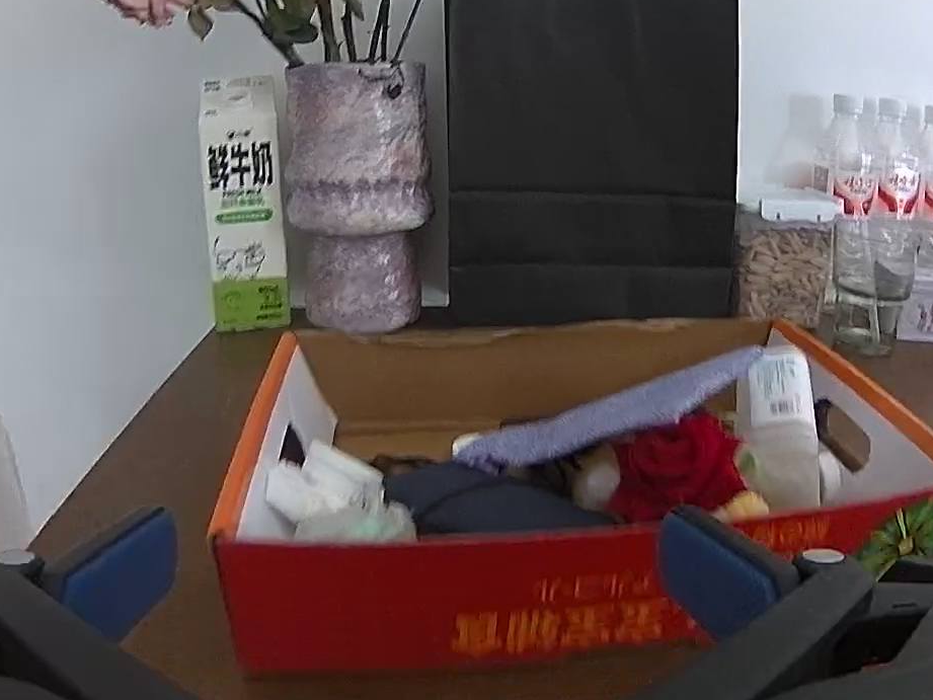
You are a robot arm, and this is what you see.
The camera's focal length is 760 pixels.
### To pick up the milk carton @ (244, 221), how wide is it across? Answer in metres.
0.071 metres

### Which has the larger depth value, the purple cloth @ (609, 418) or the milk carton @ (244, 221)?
the milk carton

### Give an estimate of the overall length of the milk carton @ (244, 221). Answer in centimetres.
23.8 centimetres

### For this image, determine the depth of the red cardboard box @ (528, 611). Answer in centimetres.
27.3 centimetres

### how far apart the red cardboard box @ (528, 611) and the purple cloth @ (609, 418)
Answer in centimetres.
9.5 centimetres

